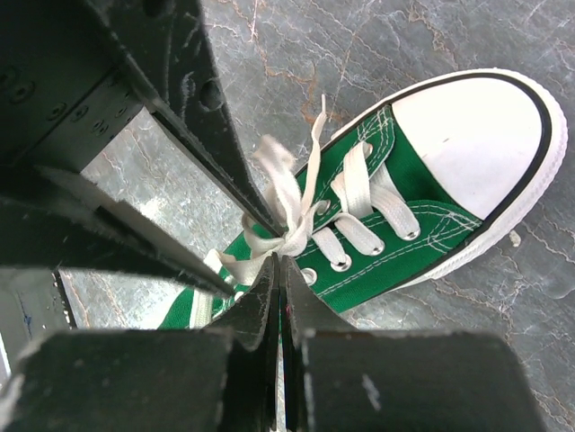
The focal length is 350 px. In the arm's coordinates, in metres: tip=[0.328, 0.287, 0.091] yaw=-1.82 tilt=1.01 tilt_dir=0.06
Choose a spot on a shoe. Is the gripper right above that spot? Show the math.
Shoe: pixel (434, 173)
Where the gripper would land: (336, 258)
Gap right in the image ~ 0.060 m
Gap up in the image ~ 0.040 m
Image right, in the arm's axes = (cos(yaw), sin(yaw)) = (cos(-1.82), sin(-1.82)) = (-0.247, -0.969)
Image up, in the arm's axes = (-sin(yaw), cos(yaw)) = (0.969, -0.247)
Move = gap right * image right + gap up * image up = 0.060 * (-0.247, -0.969) + 0.040 * (0.969, -0.247) = (0.024, -0.068) m
Goal = tip + move = (0.328, 0.287) + (0.024, -0.068) = (0.352, 0.219) m
Length of the move = sqrt(0.024**2 + (-0.068)**2) = 0.072 m
Lined up (within 0.02 m)? 0.072 >= 0.02, so no
